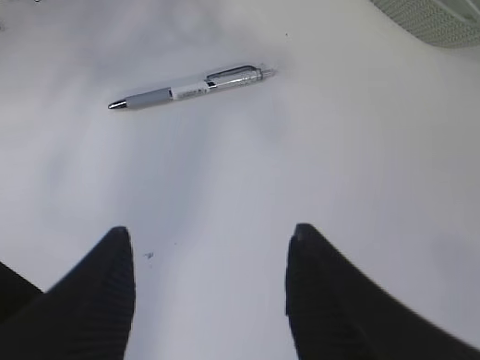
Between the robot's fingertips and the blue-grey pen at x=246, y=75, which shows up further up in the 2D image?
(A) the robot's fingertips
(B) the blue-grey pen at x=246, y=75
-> B
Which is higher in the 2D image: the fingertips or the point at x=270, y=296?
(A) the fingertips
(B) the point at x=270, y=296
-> A
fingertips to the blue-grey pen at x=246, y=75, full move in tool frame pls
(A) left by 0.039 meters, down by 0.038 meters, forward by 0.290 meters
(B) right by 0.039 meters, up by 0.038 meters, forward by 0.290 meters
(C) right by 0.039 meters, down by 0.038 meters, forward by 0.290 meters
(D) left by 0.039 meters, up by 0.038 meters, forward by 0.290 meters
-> C
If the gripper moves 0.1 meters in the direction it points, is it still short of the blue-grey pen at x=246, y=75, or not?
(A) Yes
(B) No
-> A
